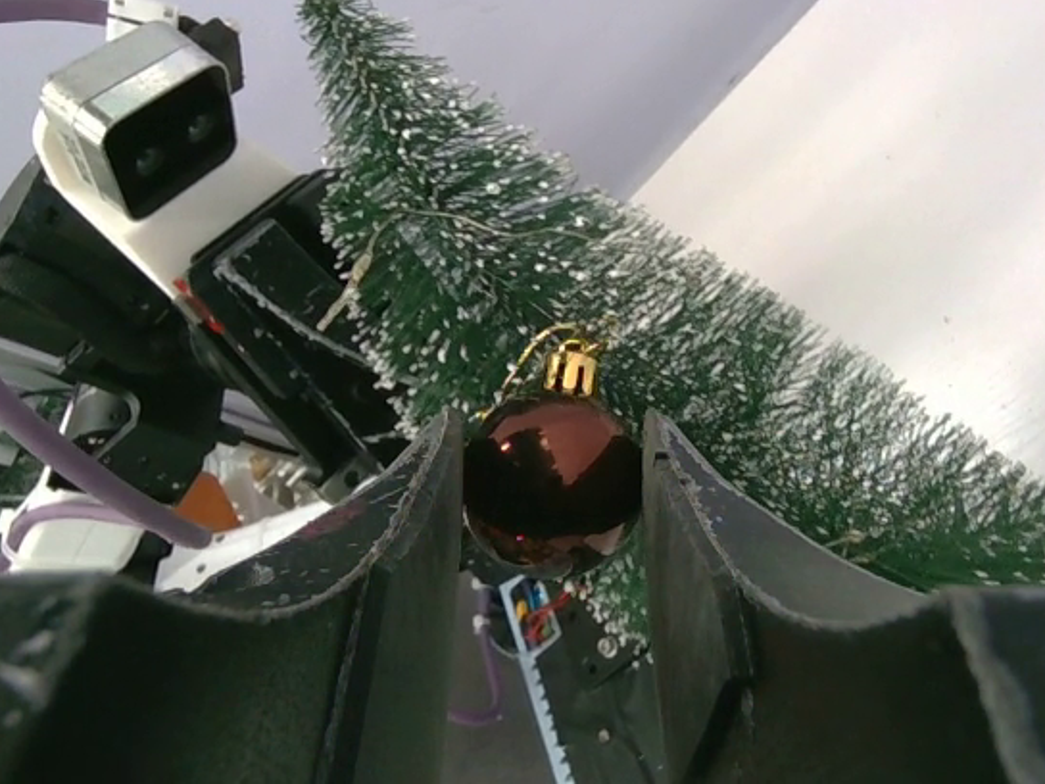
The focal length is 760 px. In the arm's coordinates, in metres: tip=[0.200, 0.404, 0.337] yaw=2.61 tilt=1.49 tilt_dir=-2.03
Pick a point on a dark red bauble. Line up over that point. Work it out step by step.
Dark red bauble: pixel (550, 462)
Going straight down, the gripper lands at: (559, 431)
Gap right in the picture: about 0.003 m
Gap up in the picture: about -0.010 m
Picture right, in the arm's axes = (cos(yaw), sin(yaw)) = (cos(2.61), sin(2.61)) = (-0.862, 0.507)
Picture up, in the arm's axes = (-sin(yaw), cos(yaw)) = (-0.507, -0.862)
Move = gap right * picture right + gap up * picture up = 0.003 * (-0.862, 0.507) + (-0.010) * (-0.507, -0.862) = (0.002, 0.010) m
Target = tip + move = (0.200, 0.404) + (0.002, 0.010) = (0.202, 0.414) m
Length of the move = sqrt(0.002^2 + 0.010^2) = 0.010 m
Lined up to begin with (within 0.02 m)? 0.010 < 0.02, so yes
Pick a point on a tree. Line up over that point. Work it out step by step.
Tree: pixel (483, 241)
Going straight down, the gripper lands at: (559, 431)
Gap right in the picture: about -0.010 m
Gap up in the picture: about 0.044 m
Picture right, in the arm's axes = (cos(yaw), sin(yaw)) = (cos(2.61), sin(2.61)) = (-0.862, 0.507)
Picture up, in the arm's axes = (-sin(yaw), cos(yaw)) = (-0.507, -0.862)
Move = gap right * picture right + gap up * picture up = -0.010 * (-0.862, 0.507) + 0.044 * (-0.507, -0.862) = (-0.014, -0.043) m
Target = tip + move = (0.200, 0.404) + (-0.014, -0.043) = (0.186, 0.361) m
Length of the move = sqrt((-0.014)^2 + (-0.043)^2) = 0.045 m
Lined up to begin with (within 0.02 m)? 0.045 >= 0.02, so no
